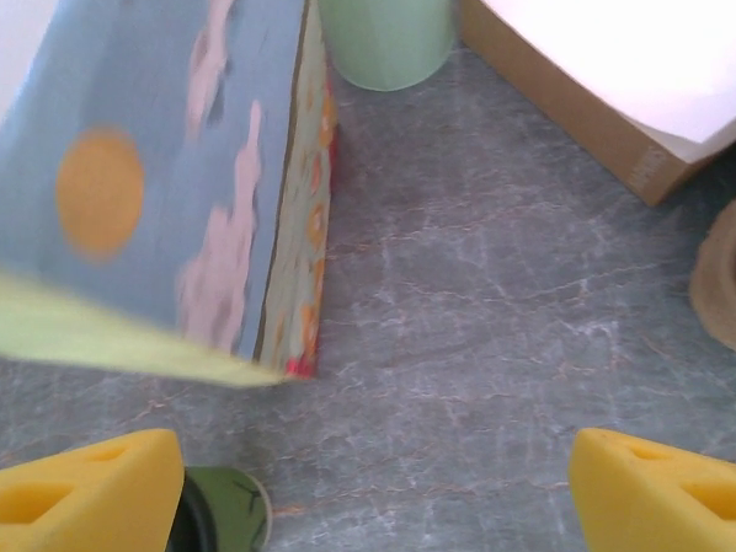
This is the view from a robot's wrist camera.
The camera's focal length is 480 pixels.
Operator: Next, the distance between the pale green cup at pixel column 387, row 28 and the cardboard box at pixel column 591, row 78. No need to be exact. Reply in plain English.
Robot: Best guess: 0.14 m.
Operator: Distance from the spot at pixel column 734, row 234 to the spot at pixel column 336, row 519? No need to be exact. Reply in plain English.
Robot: Close to 0.28 m.
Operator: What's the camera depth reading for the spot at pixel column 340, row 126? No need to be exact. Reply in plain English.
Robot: It's roughly 0.39 m from the lens.
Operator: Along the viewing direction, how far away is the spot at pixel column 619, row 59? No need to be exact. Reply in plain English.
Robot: It's about 0.30 m away.
